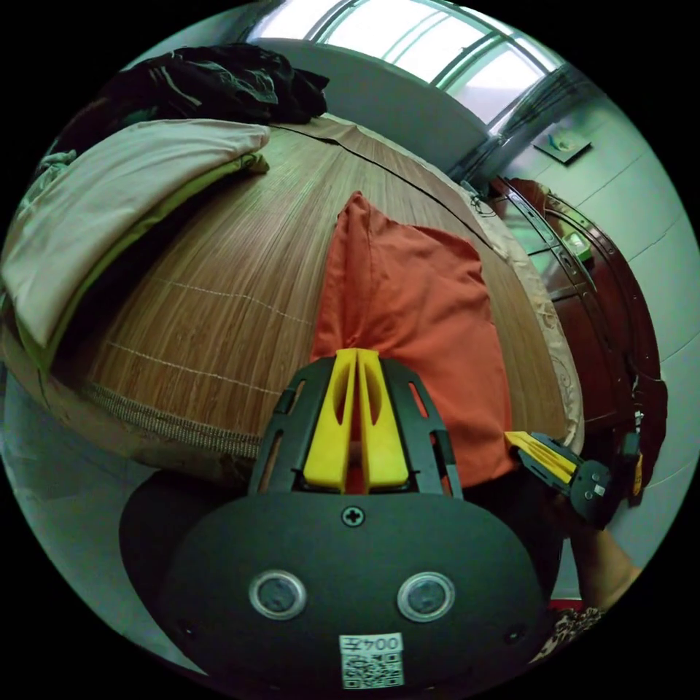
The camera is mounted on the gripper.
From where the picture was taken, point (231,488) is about 15.1 centimeters away.
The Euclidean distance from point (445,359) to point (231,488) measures 30.4 centimeters.
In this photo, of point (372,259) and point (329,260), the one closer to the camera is point (329,260).
